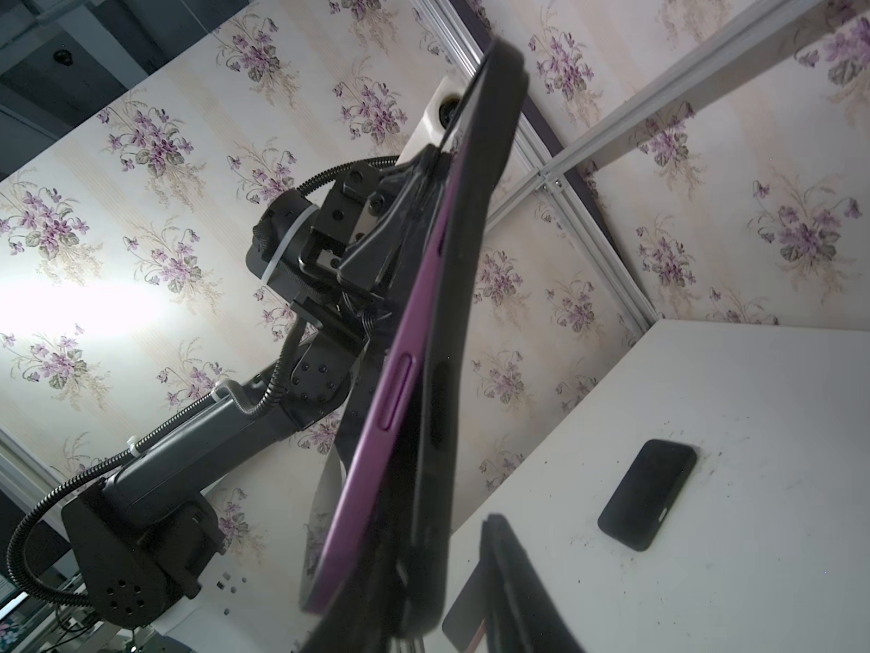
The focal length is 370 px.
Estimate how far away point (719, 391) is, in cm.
53.9
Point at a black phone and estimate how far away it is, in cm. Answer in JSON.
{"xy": [635, 511], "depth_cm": 47.8}
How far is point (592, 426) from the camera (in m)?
0.666
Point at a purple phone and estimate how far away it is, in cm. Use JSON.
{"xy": [385, 416], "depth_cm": 8.2}
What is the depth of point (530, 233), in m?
0.784
